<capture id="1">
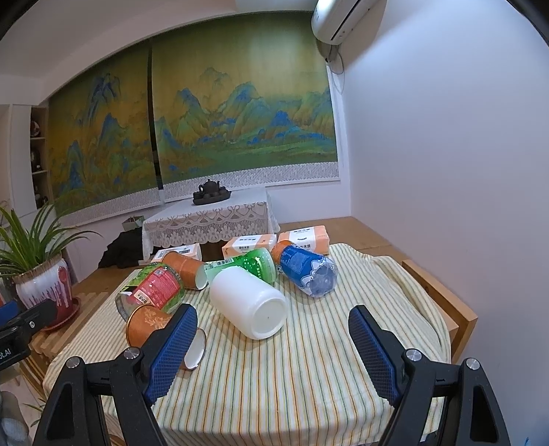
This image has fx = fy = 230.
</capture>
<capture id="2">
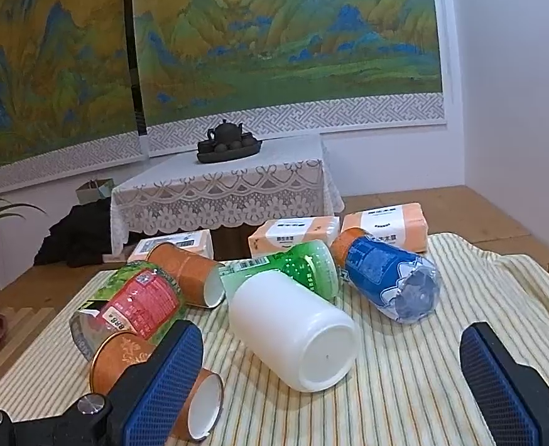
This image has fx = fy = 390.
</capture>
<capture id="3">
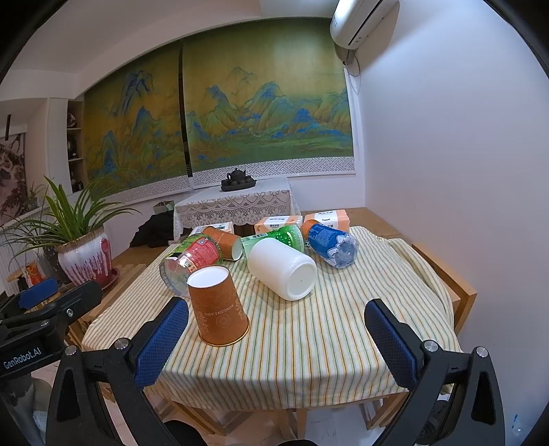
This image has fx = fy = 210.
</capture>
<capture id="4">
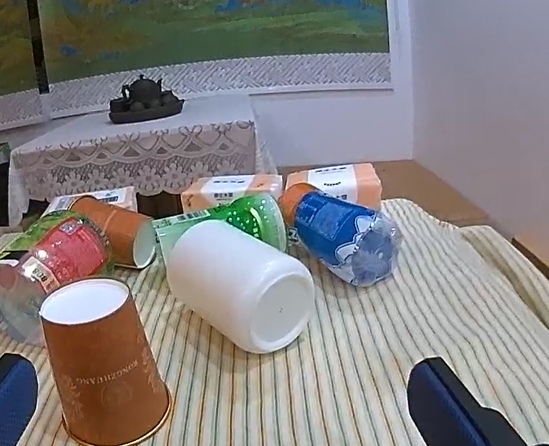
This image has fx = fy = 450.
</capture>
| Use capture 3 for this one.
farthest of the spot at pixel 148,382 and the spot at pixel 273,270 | the spot at pixel 273,270 |
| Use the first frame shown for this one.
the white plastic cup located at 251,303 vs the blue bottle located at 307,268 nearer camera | the white plastic cup |
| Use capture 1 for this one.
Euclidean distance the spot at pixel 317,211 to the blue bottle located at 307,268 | 5.3 feet |
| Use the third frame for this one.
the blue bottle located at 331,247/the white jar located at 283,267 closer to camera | the white jar |
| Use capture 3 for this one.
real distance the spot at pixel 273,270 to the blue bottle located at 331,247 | 0.4 feet |
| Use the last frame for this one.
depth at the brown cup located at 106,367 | 0.7 feet |
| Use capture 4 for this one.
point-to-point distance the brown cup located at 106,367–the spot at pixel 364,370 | 0.6 feet |
